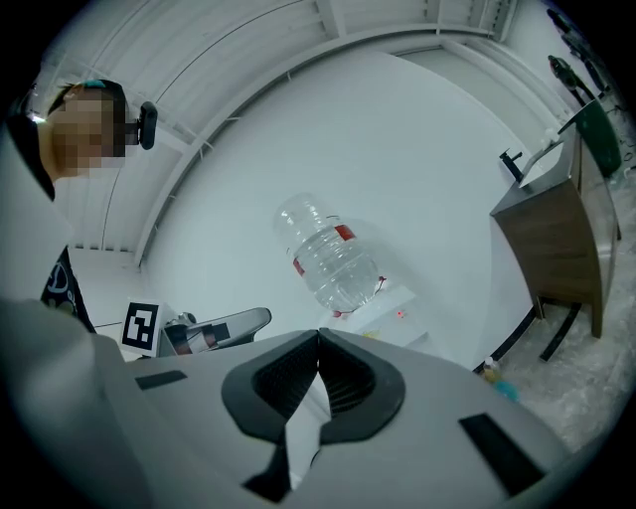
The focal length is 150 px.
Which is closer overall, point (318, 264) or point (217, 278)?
point (318, 264)

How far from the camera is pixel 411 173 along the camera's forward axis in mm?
644

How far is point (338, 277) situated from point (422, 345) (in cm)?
30.9

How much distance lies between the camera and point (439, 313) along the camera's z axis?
0.57 metres

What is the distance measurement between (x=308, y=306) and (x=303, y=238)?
0.43m

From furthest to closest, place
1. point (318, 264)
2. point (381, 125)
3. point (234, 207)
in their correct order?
point (234, 207)
point (381, 125)
point (318, 264)

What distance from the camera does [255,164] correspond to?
923 mm

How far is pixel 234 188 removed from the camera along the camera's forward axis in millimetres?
964

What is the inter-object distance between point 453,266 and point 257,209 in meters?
1.12

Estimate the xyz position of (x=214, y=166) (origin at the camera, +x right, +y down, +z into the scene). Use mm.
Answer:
(-933, -778, 1068)

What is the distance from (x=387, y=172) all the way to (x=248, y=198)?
0.85 m

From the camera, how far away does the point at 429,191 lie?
61.6cm

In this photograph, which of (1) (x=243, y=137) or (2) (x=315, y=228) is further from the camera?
(1) (x=243, y=137)

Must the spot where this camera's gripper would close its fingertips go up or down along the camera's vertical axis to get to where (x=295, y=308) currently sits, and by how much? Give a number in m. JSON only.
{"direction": "down", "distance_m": 0.244}

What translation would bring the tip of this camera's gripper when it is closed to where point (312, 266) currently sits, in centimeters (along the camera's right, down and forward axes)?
(-1.3, -1.1, 36.2)

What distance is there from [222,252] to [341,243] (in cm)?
90.1

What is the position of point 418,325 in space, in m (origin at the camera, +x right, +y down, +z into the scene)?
(0.248, 0.179, 0.312)

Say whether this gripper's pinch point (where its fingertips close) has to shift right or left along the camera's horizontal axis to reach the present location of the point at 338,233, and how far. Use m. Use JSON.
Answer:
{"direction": "right", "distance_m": 0.069}

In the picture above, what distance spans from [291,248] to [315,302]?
37.4 centimetres

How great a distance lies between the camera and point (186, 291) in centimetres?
108.2

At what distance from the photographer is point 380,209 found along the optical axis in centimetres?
68.4

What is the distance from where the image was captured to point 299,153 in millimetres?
831

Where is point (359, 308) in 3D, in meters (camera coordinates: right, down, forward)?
(0.126, 0.172, 0.446)

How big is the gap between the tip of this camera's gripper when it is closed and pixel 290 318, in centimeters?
75.8

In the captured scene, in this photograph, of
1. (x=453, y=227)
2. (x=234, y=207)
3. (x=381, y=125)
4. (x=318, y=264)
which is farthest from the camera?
(x=234, y=207)

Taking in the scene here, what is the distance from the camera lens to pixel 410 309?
32.7cm
